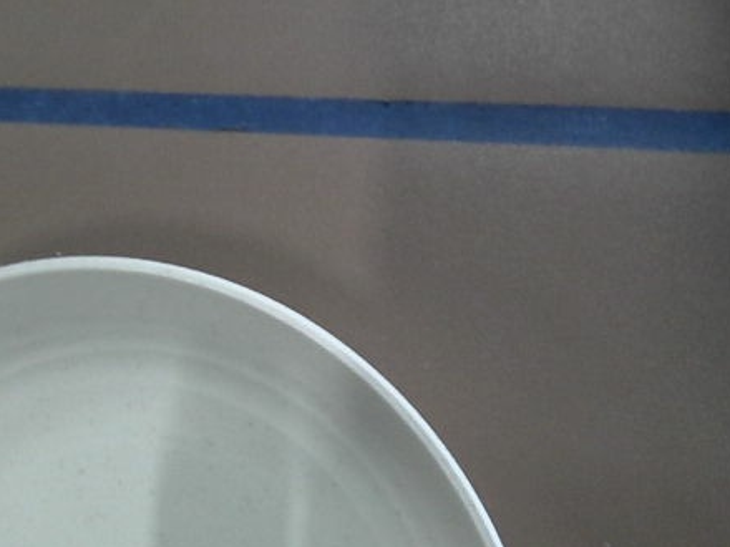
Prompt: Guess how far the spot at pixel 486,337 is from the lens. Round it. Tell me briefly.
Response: 18cm or so.

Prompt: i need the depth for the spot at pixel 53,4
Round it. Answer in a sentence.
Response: It's about 22cm away.

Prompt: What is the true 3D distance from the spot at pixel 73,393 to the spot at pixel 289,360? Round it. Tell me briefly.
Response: ~6cm

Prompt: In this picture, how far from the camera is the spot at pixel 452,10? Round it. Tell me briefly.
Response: Approximately 20cm.

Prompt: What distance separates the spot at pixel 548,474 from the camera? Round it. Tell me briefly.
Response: Roughly 18cm.

